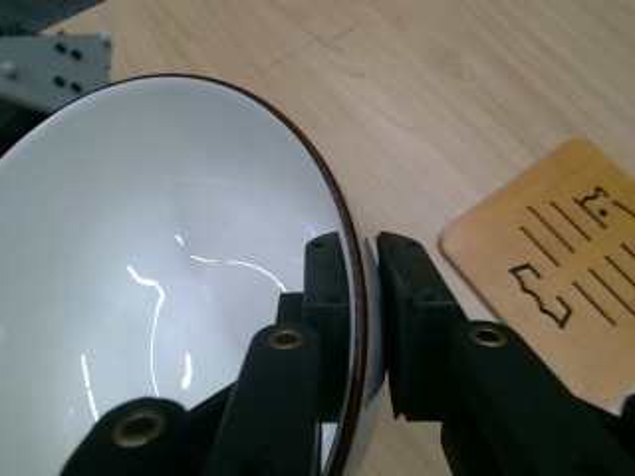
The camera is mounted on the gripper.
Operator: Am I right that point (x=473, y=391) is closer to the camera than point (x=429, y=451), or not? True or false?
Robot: True.
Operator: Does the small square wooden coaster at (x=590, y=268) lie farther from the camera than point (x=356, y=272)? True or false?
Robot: True.
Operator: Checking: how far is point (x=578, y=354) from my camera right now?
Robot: 10 in.
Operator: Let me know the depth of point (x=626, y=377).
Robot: 10 in.
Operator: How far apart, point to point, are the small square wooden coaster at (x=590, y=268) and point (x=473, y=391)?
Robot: 10 in.
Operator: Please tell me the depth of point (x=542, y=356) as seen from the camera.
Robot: 10 in.
